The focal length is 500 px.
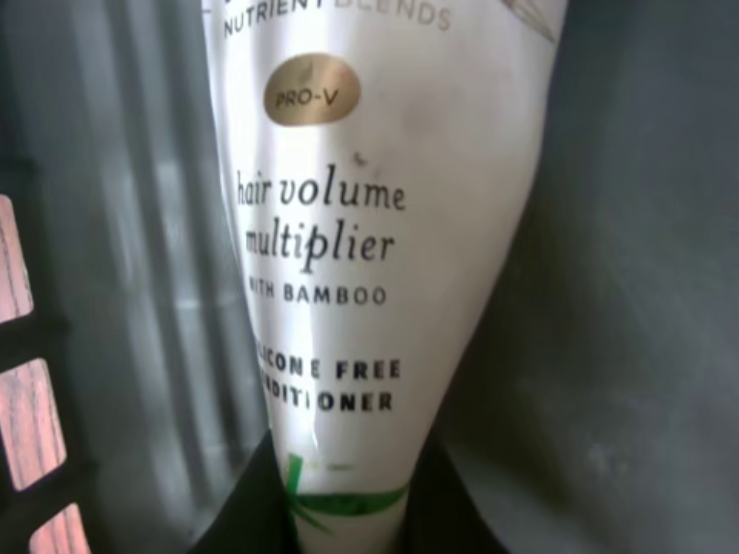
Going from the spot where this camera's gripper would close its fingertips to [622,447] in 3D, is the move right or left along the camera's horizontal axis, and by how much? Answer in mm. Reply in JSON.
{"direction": "right", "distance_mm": 61}

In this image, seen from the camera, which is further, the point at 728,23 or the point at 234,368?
the point at 234,368

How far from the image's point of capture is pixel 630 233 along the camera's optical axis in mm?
100

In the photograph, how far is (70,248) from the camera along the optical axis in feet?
0.361

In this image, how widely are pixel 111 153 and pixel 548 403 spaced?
11.2cm

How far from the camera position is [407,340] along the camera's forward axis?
0.067 metres

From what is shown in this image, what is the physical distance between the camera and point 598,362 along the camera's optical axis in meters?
0.106

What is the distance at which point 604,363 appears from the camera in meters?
0.106

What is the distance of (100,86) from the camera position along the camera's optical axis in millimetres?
108

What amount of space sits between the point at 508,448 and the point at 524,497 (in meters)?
0.012

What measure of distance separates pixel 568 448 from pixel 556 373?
0.057 feet

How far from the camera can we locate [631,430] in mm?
107

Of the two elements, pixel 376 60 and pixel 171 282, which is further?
pixel 171 282

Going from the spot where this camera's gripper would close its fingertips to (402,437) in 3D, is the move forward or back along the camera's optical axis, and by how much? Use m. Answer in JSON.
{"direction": "back", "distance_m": 0.027}

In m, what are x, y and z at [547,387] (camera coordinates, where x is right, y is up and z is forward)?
(0.037, -0.023, 0.108)

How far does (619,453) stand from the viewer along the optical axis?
4.27 inches

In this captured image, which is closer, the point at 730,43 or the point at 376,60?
the point at 376,60

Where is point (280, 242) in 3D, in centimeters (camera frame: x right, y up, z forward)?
(-1.2, 0.5, 6.6)

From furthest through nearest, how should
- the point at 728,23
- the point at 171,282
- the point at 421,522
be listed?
the point at 171,282 > the point at 728,23 > the point at 421,522

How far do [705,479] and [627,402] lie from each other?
23 mm

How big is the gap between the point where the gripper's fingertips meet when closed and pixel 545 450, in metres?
0.048

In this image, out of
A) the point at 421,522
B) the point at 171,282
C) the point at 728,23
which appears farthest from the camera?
the point at 171,282

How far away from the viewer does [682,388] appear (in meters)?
0.104

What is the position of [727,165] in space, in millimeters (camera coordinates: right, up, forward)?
(65, 20, 95)

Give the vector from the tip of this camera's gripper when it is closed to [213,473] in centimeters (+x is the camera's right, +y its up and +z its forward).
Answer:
(-3.3, -1.6, 3.1)

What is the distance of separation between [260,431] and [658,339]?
0.295ft
